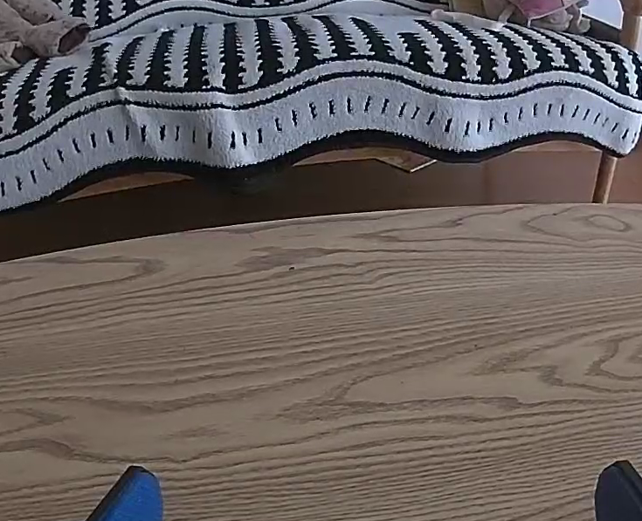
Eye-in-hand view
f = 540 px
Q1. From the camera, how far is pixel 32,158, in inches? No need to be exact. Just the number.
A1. 32

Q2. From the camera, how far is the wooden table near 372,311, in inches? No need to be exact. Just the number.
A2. 14

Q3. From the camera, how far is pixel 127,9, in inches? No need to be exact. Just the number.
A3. 46

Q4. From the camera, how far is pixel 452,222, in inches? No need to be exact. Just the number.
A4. 18

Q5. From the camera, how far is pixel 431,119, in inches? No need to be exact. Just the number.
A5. 36

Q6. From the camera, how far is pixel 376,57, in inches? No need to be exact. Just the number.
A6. 34

